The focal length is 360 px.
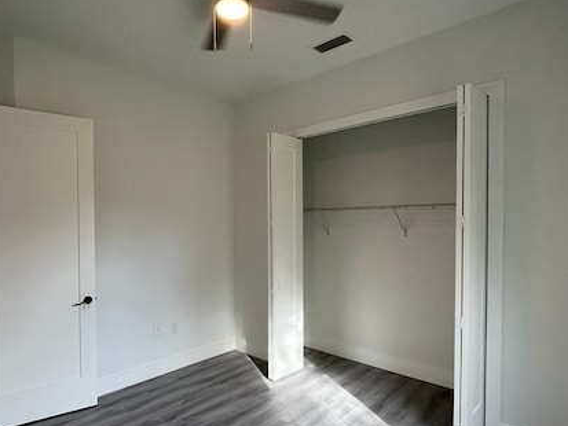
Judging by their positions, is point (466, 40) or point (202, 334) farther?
point (202, 334)

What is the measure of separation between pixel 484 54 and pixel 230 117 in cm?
255

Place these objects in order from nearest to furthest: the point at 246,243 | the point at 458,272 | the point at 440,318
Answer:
1. the point at 458,272
2. the point at 440,318
3. the point at 246,243

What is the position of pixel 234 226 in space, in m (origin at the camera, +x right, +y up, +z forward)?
(-0.61, -0.17, 4.18)

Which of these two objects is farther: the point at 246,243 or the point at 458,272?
the point at 246,243

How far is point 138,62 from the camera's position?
313cm

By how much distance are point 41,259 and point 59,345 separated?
70 cm

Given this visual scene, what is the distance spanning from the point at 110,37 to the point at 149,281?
6.90 feet

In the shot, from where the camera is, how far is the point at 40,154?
8.55 feet

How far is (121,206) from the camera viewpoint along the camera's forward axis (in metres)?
3.20

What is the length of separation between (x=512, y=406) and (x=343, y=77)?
282 centimetres

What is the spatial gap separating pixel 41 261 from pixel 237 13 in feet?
7.32

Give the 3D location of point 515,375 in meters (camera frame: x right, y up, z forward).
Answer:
(1.51, -1.08, 2.43)

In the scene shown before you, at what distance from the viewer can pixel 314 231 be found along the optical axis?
4287mm

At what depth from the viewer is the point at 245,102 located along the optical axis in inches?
163

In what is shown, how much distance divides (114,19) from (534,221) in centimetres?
308

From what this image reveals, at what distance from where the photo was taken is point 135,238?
3.29 metres

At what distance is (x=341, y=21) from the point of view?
2.63 meters

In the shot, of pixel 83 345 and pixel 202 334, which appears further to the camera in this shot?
pixel 202 334

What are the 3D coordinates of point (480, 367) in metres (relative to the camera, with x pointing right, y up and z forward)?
(1.31, -1.06, 2.48)

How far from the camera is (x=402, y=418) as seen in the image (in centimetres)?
272

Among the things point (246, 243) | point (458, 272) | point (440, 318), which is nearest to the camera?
point (458, 272)

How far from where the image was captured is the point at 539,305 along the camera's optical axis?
237 cm
